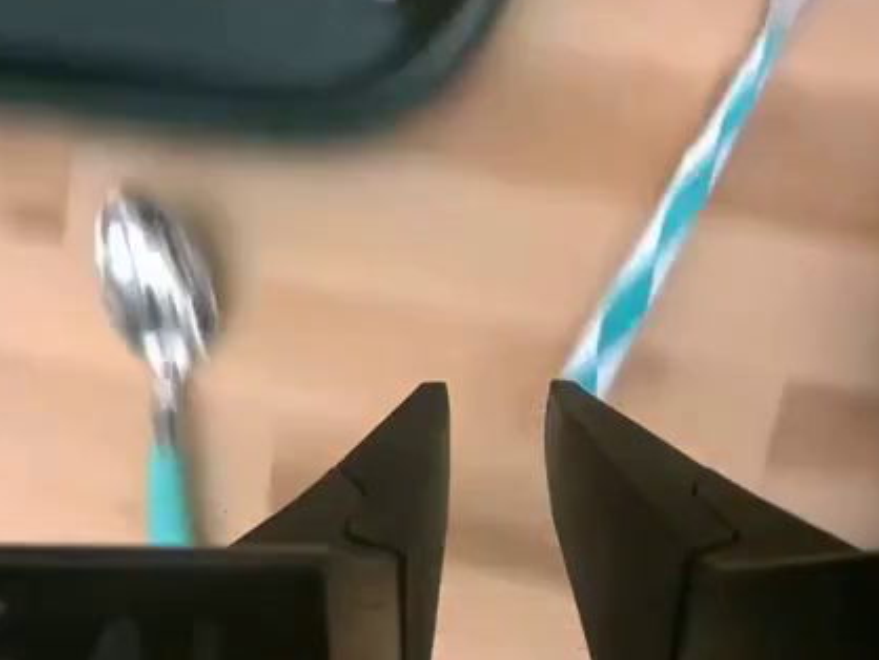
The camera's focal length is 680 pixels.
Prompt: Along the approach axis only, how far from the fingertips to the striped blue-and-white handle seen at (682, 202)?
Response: approximately 4.2 inches

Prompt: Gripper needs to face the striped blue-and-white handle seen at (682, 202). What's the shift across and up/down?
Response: right 2.6 inches / up 0.3 inches

